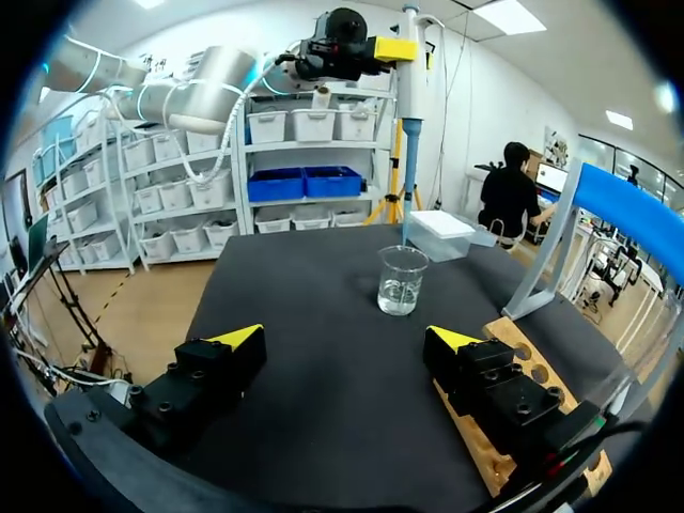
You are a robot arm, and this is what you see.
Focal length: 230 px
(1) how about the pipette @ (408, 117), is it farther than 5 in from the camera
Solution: yes
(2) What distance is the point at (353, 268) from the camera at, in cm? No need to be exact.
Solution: 41 cm or so.
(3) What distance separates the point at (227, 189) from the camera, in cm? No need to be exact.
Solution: Depth: 151 cm.
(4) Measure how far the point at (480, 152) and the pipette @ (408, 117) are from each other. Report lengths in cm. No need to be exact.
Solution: Approximately 293 cm.
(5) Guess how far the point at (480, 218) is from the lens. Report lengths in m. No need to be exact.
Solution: That's 1.56 m.
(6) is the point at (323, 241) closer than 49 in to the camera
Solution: yes
